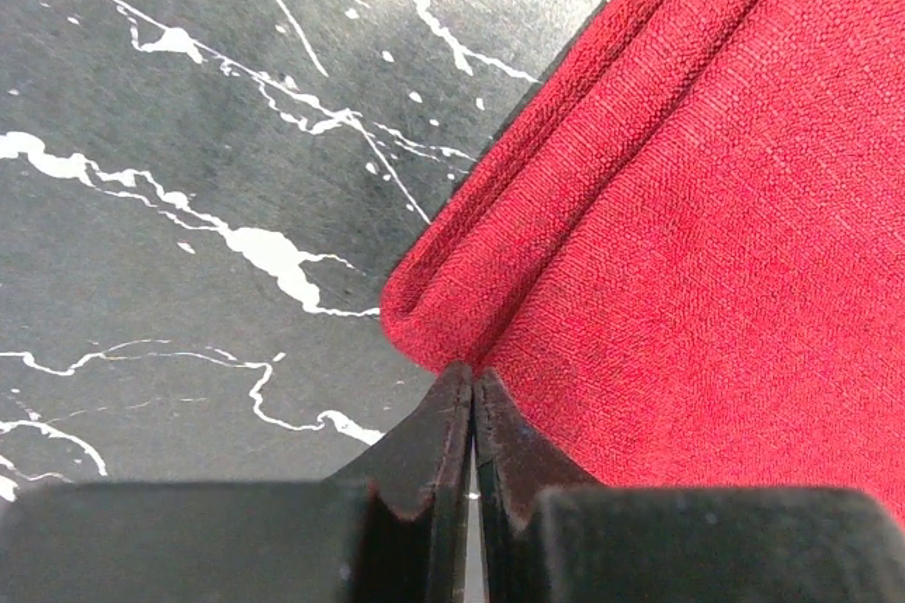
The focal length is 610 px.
My fingers vs the red cloth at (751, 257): how far apart, left to right in meters? No need to be exact.
=> 0.07 m to the right
From this vantage point, how far off is the red cloth in meters? No need to be exact.
=> approximately 0.15 m
